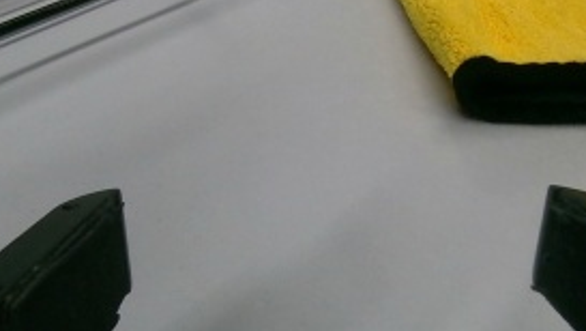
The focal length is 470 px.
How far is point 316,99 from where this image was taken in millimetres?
191

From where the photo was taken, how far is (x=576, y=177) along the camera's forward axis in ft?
0.59

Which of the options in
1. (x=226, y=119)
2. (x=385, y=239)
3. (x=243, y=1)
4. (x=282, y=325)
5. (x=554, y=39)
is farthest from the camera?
(x=243, y=1)

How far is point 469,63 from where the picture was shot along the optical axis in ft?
0.60

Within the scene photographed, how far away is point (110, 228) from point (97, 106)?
0.11 m

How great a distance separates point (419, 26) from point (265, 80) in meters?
0.08

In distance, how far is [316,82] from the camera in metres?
0.20

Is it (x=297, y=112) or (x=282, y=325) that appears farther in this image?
(x=297, y=112)

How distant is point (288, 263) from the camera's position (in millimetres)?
147

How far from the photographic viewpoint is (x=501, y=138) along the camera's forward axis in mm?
188

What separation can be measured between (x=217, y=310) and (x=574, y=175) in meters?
0.14

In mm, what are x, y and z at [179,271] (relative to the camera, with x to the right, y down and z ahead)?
(-35, 33, 142)

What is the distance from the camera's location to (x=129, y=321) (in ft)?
0.43

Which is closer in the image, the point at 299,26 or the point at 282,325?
the point at 282,325

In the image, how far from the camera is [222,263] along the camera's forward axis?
145 millimetres

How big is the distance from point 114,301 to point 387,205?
10.2 centimetres

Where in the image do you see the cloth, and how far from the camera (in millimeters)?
[548, 13], 213 millimeters

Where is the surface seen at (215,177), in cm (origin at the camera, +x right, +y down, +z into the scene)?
(-2.7, 0.4, 16.4)
